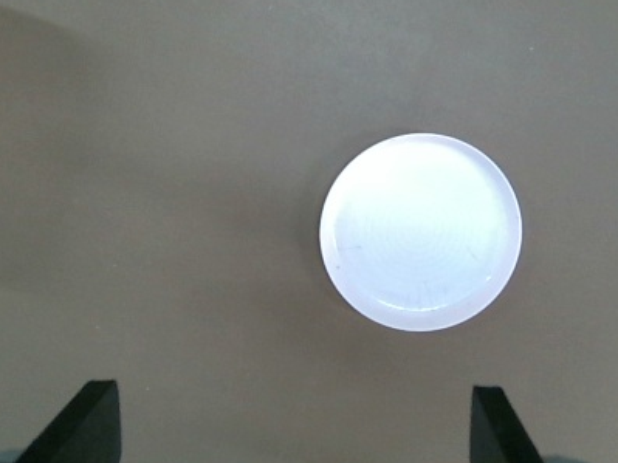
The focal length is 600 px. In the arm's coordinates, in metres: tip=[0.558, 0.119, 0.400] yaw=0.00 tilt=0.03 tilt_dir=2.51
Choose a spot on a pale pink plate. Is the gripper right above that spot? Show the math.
Pale pink plate: pixel (422, 231)
Going straight down, the gripper lands at: (335, 206)
Offset right in the image ~ 0.080 m
Offset up in the image ~ -0.025 m
Image right, in the arm's axes = (cos(yaw), sin(yaw)) = (cos(0.00), sin(0.00)) = (1.000, 0.000)
Image up, in the arm's axes = (-sin(yaw), cos(yaw)) = (0.000, 1.000)
Move = offset right * image right + offset up * image up = 0.080 * (1.000, 0.000) + (-0.025) * (0.000, 1.000) = (0.080, -0.025) m
Target = tip + move = (0.558, 0.119) + (0.080, -0.025) = (0.638, 0.094) m
Length of the move = sqrt(0.080**2 + (-0.025)**2) = 0.084 m
Lined up (within 0.02 m)? 0.084 >= 0.02, so no
